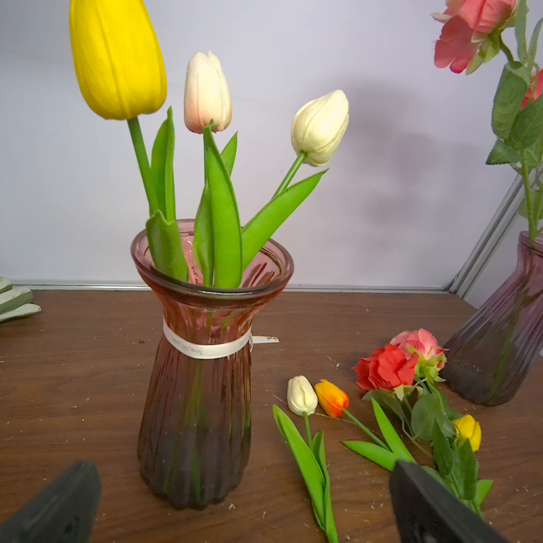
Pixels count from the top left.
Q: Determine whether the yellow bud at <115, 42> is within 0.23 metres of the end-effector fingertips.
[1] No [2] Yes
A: 2
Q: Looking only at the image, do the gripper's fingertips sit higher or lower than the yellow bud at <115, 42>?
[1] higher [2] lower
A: 2
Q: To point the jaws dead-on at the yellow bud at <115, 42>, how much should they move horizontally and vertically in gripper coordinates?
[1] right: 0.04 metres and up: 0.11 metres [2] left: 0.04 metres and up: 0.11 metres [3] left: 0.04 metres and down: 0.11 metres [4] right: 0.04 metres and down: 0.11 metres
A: 2
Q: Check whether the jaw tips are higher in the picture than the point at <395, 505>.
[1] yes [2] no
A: 1
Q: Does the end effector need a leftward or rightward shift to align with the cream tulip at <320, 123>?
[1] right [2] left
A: 1
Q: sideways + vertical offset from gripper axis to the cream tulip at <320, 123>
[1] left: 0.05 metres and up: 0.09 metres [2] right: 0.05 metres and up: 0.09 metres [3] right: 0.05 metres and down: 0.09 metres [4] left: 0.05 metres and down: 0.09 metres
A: 2
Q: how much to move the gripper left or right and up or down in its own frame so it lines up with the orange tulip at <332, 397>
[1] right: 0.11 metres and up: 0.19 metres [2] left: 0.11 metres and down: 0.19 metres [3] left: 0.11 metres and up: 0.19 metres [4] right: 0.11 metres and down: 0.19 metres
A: 4
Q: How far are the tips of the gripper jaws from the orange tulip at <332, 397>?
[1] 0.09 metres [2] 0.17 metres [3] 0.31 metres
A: 3
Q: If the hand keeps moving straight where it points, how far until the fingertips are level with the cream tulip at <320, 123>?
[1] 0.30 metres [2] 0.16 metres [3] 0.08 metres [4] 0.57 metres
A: 2
